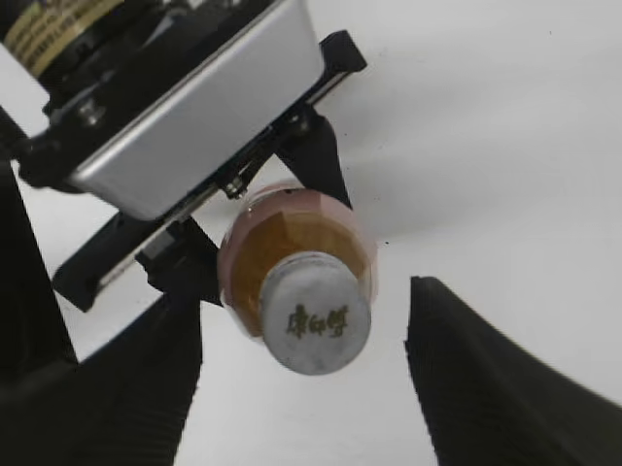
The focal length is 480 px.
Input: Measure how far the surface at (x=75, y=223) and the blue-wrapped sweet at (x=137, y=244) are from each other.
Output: I can't see the blue-wrapped sweet here.
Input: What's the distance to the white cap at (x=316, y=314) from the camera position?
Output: 100 mm
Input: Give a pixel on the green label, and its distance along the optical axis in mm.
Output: The camera can't see the green label from here.
